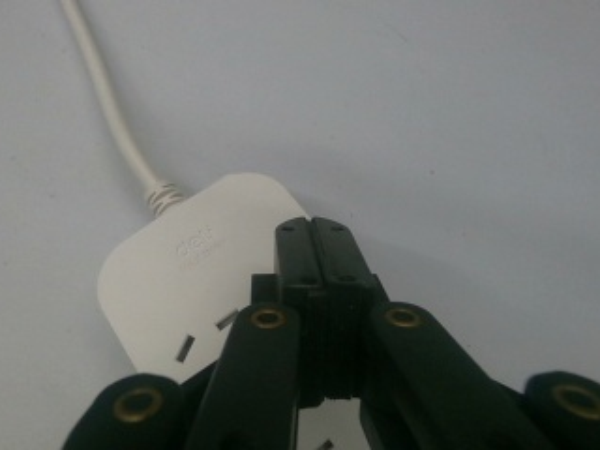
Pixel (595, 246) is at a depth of 0.173 m.
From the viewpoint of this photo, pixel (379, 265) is 0.162 m away.
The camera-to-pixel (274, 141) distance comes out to 0.179 m.
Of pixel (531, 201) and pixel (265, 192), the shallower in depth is pixel (265, 192).
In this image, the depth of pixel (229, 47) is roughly 0.197 m.
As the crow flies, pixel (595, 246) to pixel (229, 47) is 0.181 m.
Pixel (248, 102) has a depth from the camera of 0.185 m.
